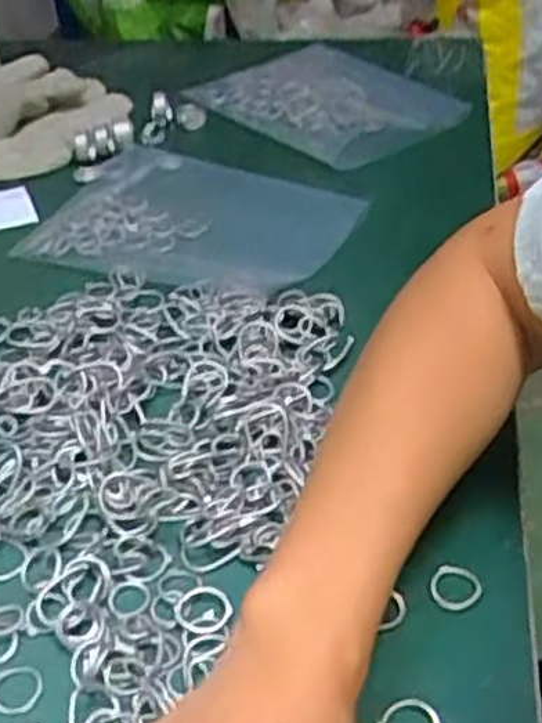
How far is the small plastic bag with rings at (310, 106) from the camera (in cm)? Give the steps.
Edge pixels: (183, 91), (470, 109)
Real span ≈ 23.3 cm
Span in pixels = sqrt((470 - 183)^2 + (109 - 91)^2) = 288 px
Focal length ≈ 940 px
Depth = focal length * real span / span in pixels = 940 * 23.3 / 288 = 76.0 cm
